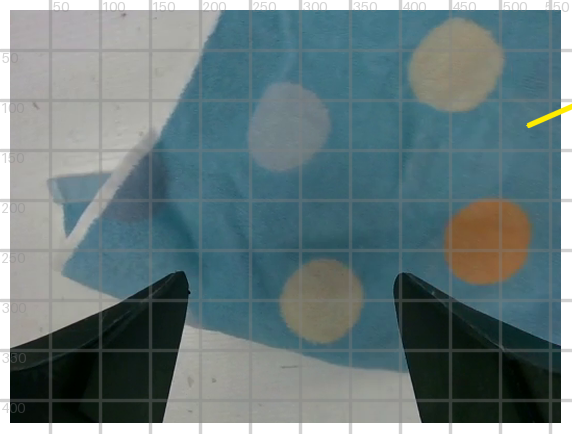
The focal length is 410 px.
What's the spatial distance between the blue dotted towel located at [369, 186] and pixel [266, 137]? around 6 centimeters
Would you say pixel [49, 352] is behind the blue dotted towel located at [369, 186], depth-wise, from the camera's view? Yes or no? no
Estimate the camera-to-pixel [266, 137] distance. around 22 centimeters
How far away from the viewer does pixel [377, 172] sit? around 21 centimeters
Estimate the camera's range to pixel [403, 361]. around 23 centimeters
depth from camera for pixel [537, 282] around 21 centimeters
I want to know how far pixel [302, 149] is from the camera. around 22 centimeters
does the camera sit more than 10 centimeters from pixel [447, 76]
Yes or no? yes
